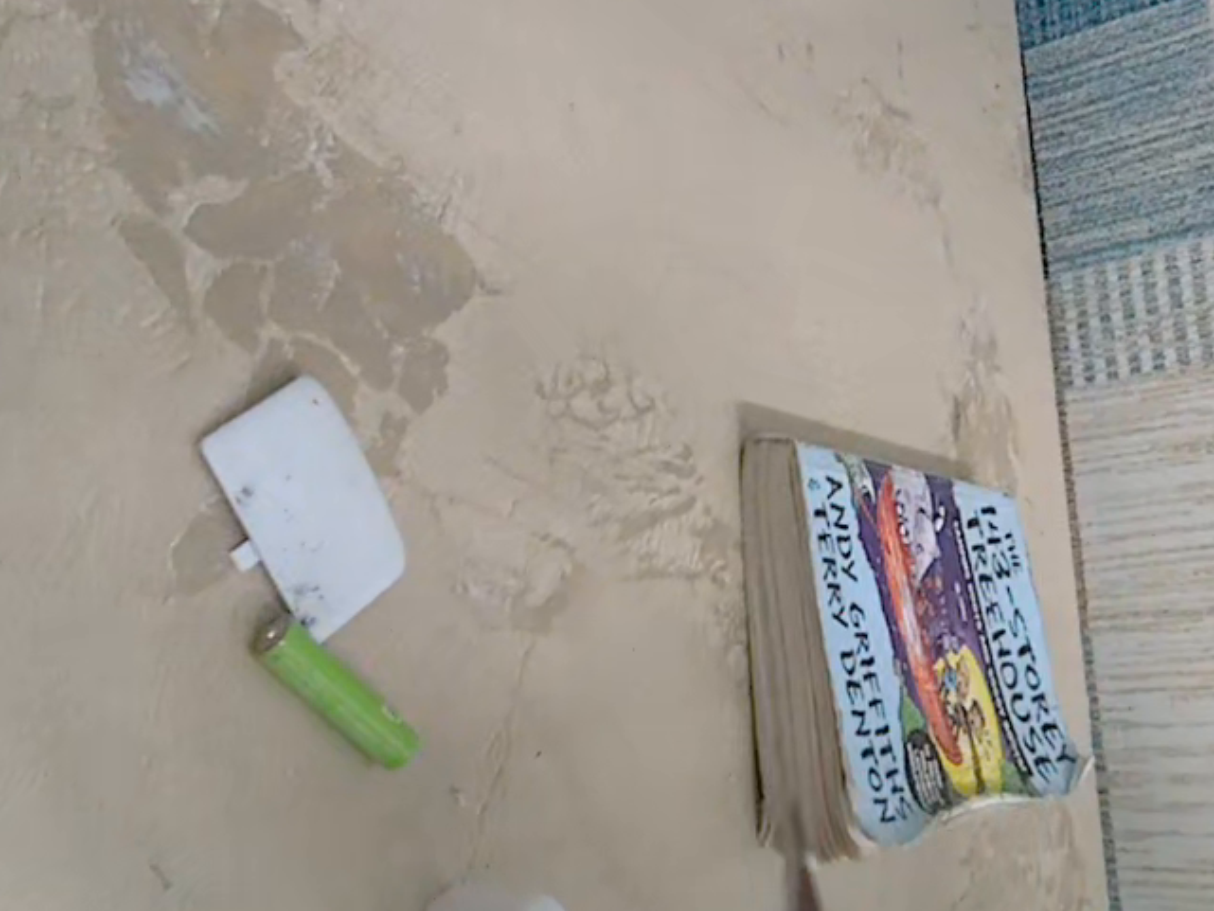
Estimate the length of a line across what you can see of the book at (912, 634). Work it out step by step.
True span ~ 12.9 cm
Edge pixels: (902, 465), (924, 832)
Span in pixels = sqrt((924 - 902)**2 + (832 - 465)**2) = 368 px
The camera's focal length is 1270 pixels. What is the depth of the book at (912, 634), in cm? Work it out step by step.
Depth = focal length * true span / span in pixels = 1270 * 12.9 / 368 = 44.5 cm
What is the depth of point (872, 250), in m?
0.540
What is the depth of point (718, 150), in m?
0.447
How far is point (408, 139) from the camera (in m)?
0.323
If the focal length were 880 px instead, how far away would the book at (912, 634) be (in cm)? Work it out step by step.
Depth = focal length * true span / span in pixels = 880 * 12.9 / 368 = 30.8 cm
